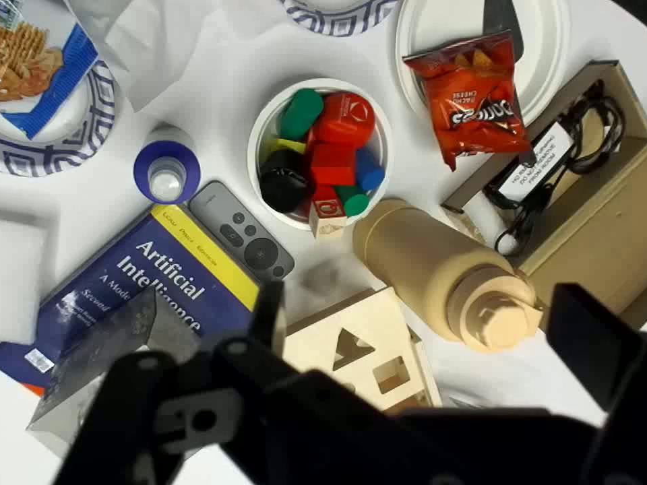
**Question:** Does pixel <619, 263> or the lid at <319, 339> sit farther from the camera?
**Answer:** I'd go with pixel <619, 263>.

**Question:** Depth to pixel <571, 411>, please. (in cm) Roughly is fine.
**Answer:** The depth is 80 cm.

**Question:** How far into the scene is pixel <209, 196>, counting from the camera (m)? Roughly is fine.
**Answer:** 0.53 m from the camera.

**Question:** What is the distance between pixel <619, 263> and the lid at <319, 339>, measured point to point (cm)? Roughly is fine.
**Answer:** Somewhere around 39 cm.

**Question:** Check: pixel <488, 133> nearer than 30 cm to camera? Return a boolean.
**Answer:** False

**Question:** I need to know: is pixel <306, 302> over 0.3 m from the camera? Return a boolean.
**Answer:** True

